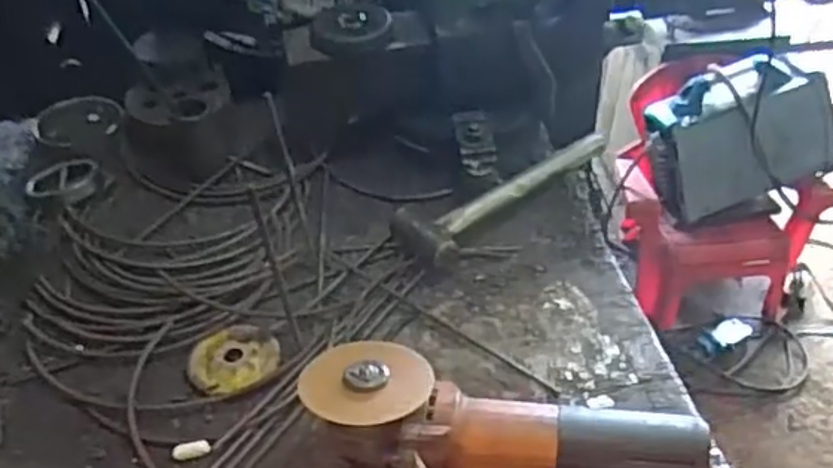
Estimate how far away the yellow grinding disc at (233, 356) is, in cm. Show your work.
Edges: (186, 361), (281, 361)
True span across the view ≈ 7.9 cm
Apparent span = 281 - 186 = 95 px
Focal length ≈ 830 px
Depth = focal length · true span / apparent span = 830 · 7.9 / 95 = 69.0 cm
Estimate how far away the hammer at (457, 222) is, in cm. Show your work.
Edges: (391, 232), (604, 147)
True span across the view ≈ 22.7 cm
Apparent span = √((604 - 391)² + (232 - 147)²) = 229 px
Depth = focal length · true span / apparent span = 830 · 22.7 / 229 = 82.3 cm
